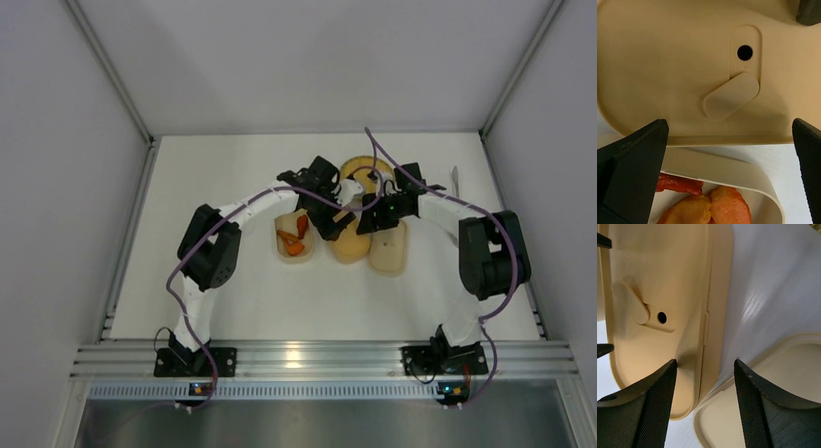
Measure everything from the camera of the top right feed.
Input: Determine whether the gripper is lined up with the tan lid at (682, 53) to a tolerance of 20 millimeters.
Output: no
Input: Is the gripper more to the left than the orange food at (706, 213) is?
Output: no
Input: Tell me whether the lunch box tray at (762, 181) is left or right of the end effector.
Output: right
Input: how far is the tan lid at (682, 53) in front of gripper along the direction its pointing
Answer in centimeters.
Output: approximately 2.7 centimeters
